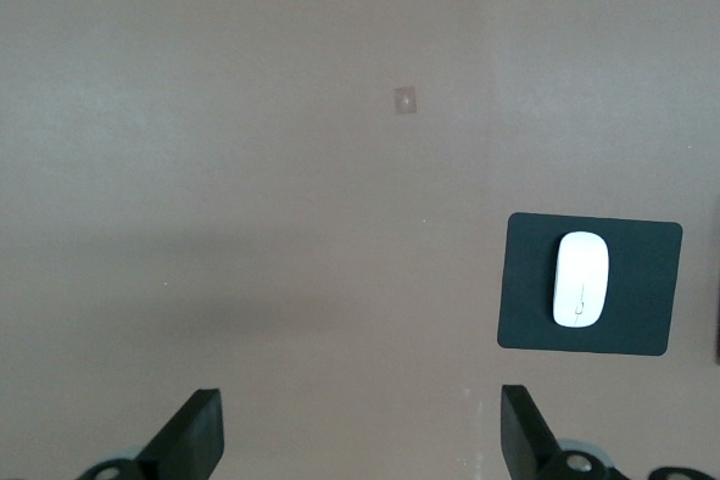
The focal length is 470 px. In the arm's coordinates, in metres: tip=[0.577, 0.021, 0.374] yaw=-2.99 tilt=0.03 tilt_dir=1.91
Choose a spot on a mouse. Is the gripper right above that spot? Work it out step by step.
Mouse: pixel (582, 254)
Where the gripper would land: (382, 231)
Offset right in the image: about 0.226 m
Offset up in the image: about -0.030 m
Image right, in the arm's axes = (cos(yaw), sin(yaw)) = (cos(-2.99), sin(-2.99)) = (-0.989, -0.151)
Image up, in the arm's axes = (-sin(yaw), cos(yaw)) = (0.151, -0.989)
Move = offset right * image right + offset up * image up = 0.226 * (-0.989, -0.151) + (-0.030) * (0.151, -0.989) = (-0.228, -0.004) m
New position = tip + move = (0.577, 0.021) + (-0.228, -0.004) = (0.349, 0.017) m
Distance to move = sqrt((-0.228)^2 + (-0.004)^2) = 0.228 m
Lined up (within 0.02 m)? 0.228 >= 0.02, so no
